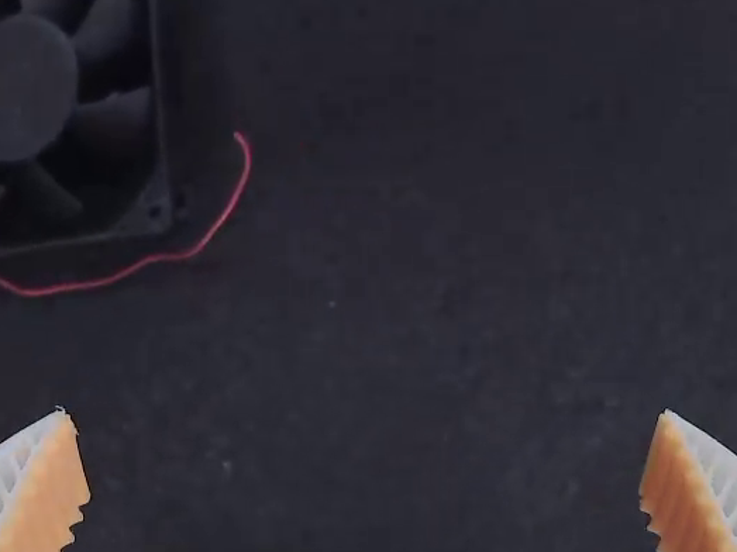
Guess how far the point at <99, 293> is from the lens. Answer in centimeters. Approximately 23.3 centimeters
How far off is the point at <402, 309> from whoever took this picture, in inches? Approximately 9.3 inches
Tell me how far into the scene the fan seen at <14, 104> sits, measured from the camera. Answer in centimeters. Approximately 19.4 centimeters
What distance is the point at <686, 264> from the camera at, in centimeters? Approximately 23.4 centimeters
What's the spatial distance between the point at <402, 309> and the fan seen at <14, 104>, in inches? Approximately 5.2 inches
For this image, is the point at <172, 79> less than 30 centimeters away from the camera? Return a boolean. True
